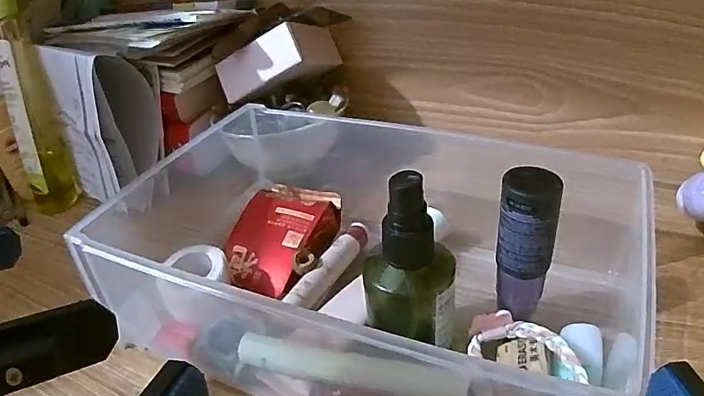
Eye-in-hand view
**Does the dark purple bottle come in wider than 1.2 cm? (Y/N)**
Y

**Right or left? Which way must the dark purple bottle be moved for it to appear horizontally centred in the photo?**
left

